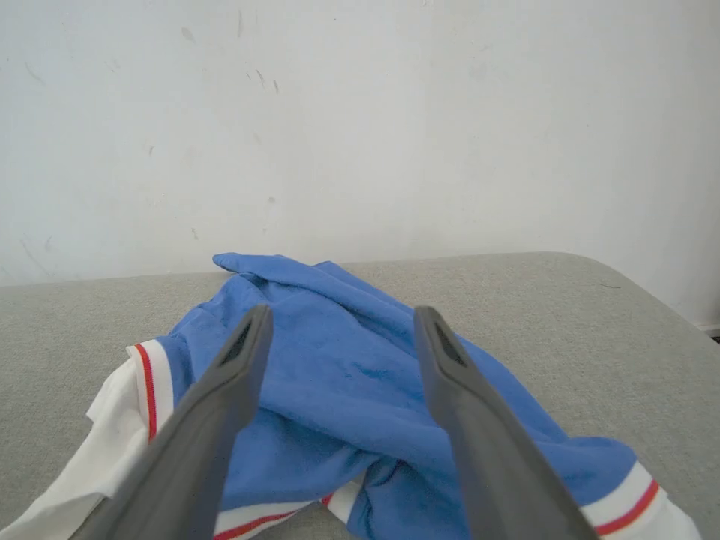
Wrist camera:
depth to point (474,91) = 487 millimeters
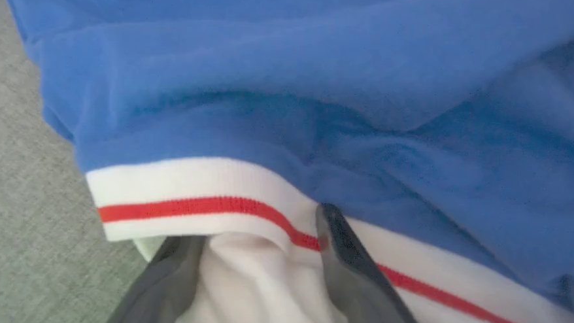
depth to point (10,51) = 124 millimeters
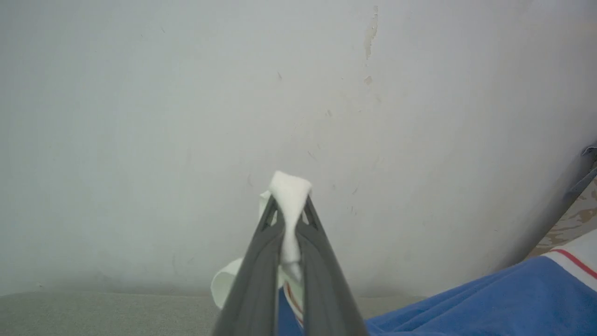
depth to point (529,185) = 764 millimeters
